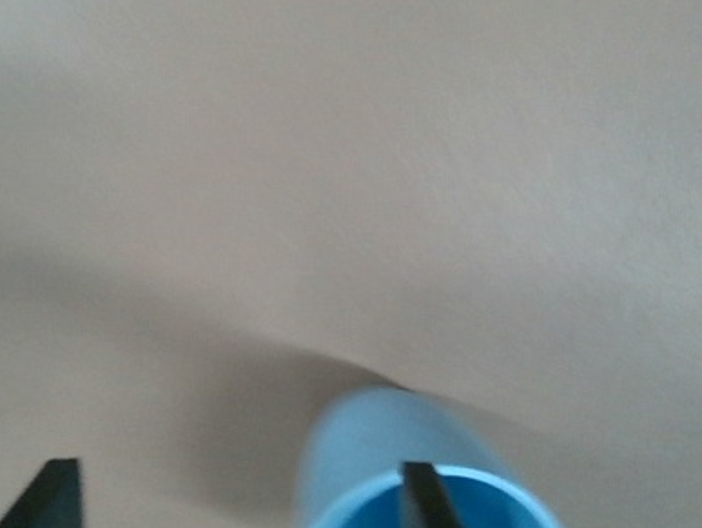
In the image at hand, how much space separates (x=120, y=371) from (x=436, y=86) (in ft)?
0.56

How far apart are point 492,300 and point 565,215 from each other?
4.4 centimetres

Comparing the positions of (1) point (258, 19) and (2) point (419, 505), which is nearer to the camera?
(2) point (419, 505)

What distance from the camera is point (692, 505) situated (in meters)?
0.31

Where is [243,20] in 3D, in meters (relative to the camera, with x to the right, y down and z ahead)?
(-0.041, -0.093, 0.263)

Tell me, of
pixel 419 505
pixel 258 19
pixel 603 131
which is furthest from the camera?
pixel 603 131

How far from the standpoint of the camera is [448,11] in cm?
27.0

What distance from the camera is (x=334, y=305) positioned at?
0.28m

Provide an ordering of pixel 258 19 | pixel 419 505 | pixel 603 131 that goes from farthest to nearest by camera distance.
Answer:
pixel 603 131
pixel 258 19
pixel 419 505

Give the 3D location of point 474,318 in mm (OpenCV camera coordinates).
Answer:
(49, 22, 291)

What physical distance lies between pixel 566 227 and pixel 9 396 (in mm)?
236

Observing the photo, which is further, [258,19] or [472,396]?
[472,396]

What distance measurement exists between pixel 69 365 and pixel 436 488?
188 mm

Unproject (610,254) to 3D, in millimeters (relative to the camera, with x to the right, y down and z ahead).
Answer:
(103, -4, 292)

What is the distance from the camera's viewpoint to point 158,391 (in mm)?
283

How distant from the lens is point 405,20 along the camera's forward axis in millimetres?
269

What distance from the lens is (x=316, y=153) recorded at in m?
0.27

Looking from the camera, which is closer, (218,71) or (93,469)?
(218,71)

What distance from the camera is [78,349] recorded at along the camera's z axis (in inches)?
10.91

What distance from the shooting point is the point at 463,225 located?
11.20 inches

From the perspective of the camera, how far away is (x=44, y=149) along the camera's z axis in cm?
26.3

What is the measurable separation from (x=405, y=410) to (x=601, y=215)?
0.11 metres

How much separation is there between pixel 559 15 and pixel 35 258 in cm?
22.5
